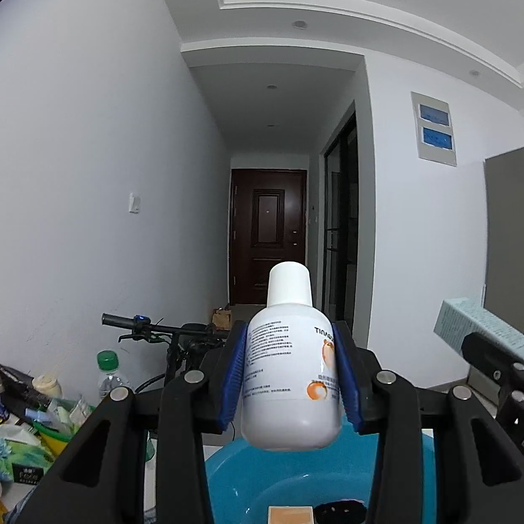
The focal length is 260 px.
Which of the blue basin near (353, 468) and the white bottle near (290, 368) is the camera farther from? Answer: blue basin
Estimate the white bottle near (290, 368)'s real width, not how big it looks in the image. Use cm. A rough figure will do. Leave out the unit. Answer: 3
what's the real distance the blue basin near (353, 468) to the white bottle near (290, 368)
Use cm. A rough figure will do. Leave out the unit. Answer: 37
